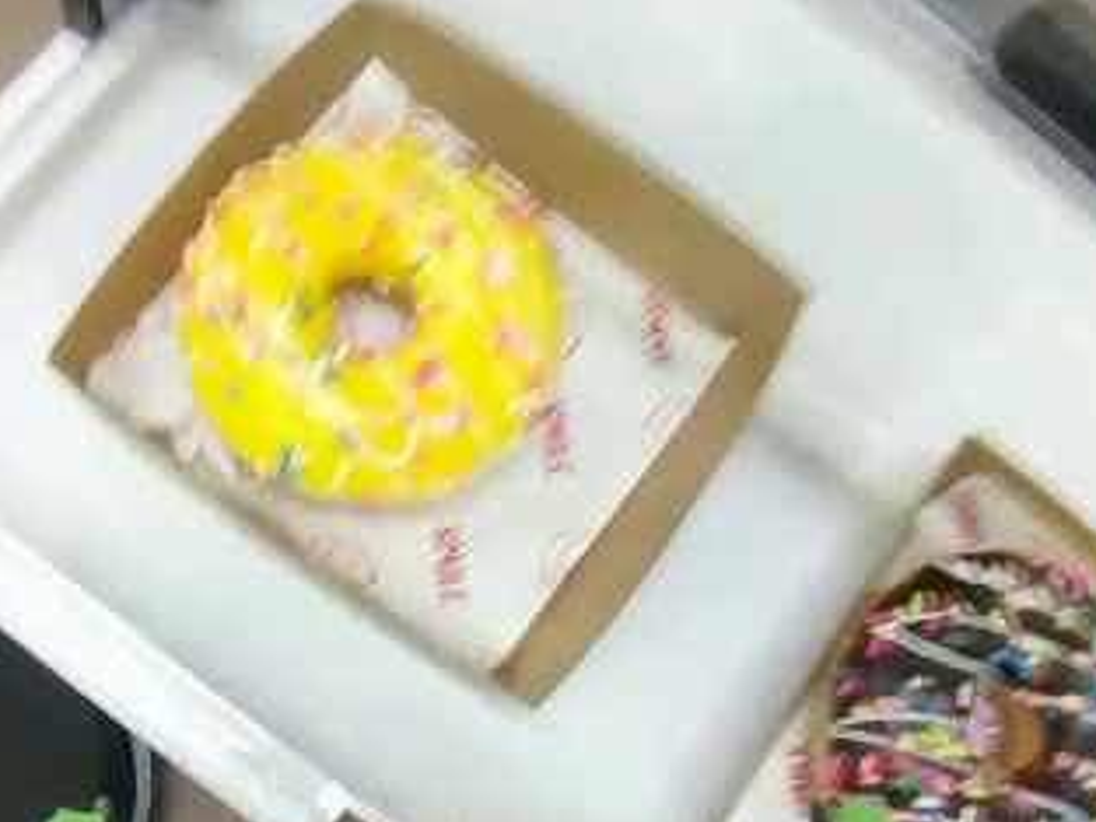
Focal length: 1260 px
A grasp on the yellow donut at (411, 222) requires a jaw opening of about 9.2 centimetres.
Looking through the camera, the yellow donut at (411, 222) is about 29.9 centimetres away.
